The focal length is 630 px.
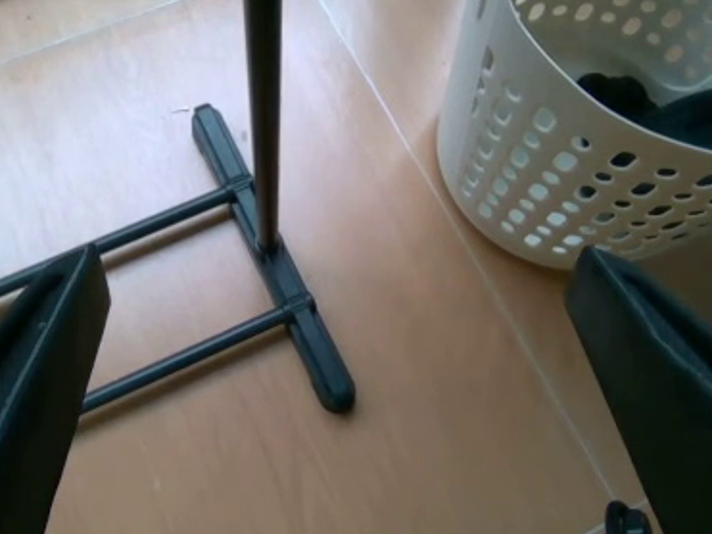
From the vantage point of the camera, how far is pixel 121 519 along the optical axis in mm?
657

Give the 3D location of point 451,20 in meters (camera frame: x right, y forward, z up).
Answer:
(0.138, 0.960, 0.364)

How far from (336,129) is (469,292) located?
286 millimetres

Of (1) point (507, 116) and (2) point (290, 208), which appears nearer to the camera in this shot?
(1) point (507, 116)

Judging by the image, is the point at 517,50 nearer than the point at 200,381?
Yes

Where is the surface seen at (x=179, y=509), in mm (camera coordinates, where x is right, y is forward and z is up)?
(-197, 669, -270)

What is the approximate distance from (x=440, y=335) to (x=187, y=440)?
0.330 meters

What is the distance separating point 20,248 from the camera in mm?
752

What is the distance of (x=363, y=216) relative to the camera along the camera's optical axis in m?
0.833

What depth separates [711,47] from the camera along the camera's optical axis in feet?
2.697

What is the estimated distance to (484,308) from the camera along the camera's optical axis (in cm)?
80.5

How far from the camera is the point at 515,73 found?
0.563 meters

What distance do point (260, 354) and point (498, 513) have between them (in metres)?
0.327

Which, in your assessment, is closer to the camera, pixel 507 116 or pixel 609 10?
pixel 507 116

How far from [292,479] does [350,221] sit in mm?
332

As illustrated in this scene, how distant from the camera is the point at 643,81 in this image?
0.883 metres

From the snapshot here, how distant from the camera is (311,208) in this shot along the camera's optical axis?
2.717 ft

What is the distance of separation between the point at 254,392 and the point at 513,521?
32.6cm

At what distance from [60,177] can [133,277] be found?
6.77 inches

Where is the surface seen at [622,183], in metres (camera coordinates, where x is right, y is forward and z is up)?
(0.231, 0.575, 0.072)

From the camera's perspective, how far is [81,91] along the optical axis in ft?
2.751
